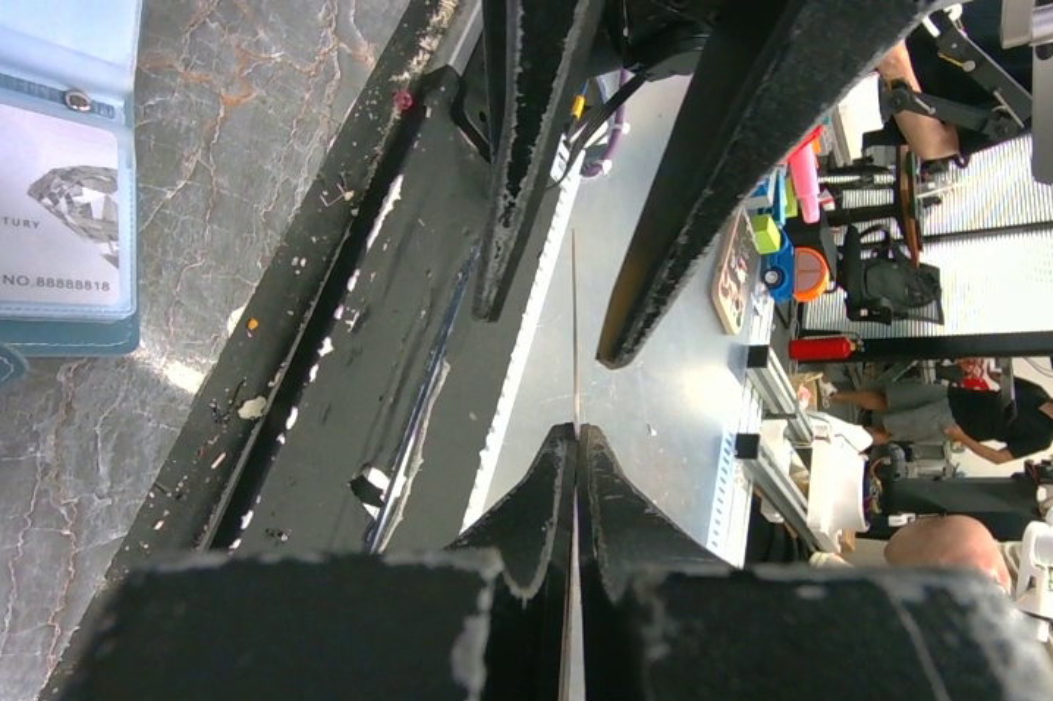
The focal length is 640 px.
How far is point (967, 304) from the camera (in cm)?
398.2
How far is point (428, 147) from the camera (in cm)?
32.4
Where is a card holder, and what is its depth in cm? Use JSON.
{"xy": [46, 176], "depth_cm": 18.1}
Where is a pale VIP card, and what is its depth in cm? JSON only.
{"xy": [37, 238], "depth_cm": 17.8}
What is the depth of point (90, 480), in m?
0.20
